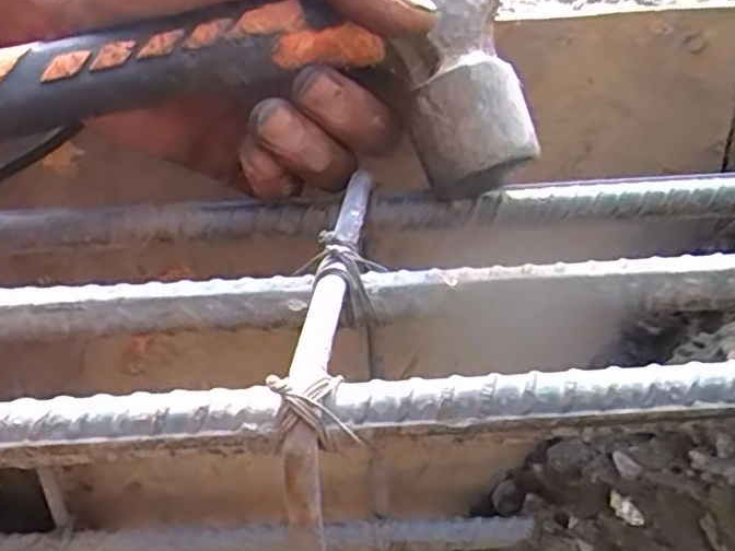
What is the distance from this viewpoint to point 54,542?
1.075ft

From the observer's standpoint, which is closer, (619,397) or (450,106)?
(619,397)

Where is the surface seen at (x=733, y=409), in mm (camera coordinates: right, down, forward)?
(76, 28, 153)

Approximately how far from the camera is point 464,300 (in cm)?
19.4

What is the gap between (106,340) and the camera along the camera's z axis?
19.3cm

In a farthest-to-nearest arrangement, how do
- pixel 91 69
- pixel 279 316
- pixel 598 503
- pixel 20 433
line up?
pixel 598 503
pixel 91 69
pixel 279 316
pixel 20 433

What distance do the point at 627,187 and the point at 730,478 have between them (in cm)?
10.5

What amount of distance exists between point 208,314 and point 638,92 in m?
0.205

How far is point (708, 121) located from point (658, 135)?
0.020 meters

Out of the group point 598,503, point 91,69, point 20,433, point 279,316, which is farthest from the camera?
point 598,503

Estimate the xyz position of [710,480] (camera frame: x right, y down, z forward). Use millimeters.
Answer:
(118, 71, 255)

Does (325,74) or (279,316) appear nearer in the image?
(279,316)

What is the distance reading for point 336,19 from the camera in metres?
0.228

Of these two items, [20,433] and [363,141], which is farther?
[363,141]

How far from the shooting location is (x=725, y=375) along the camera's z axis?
15.6 cm

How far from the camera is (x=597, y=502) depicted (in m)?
0.311

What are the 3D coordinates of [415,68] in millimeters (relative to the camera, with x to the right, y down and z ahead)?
(15, -69, 238)

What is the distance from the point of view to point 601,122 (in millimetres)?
309

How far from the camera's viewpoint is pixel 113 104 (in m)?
0.219

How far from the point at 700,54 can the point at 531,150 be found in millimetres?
112

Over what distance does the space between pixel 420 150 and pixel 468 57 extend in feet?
0.108

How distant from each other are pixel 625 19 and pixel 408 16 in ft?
0.388

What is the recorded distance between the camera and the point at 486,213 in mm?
263
